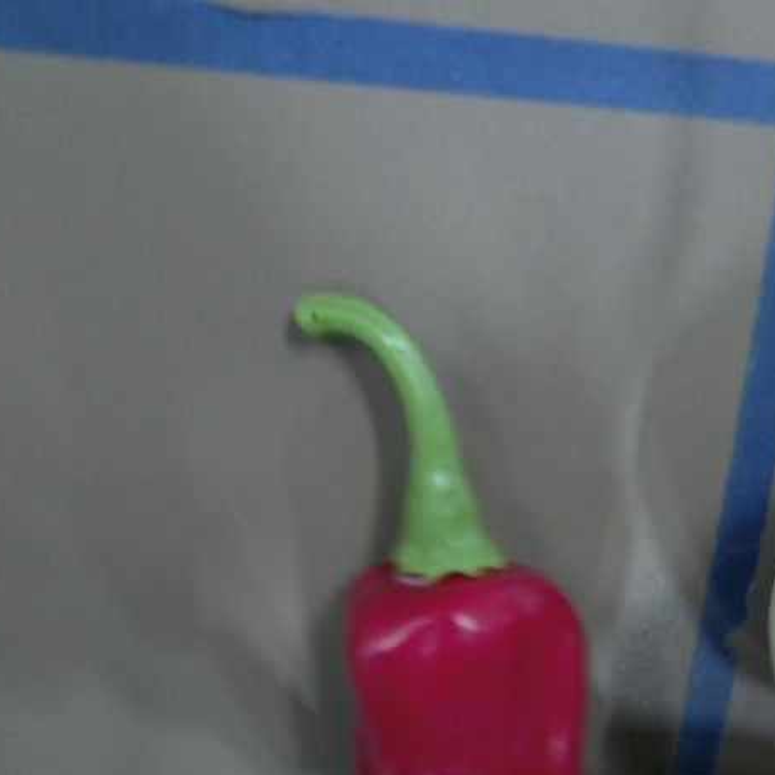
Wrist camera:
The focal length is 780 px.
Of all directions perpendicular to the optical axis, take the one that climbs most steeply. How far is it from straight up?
~77 deg
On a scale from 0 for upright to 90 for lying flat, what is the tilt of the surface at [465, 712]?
~74 deg
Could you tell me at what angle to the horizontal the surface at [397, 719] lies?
~25 deg
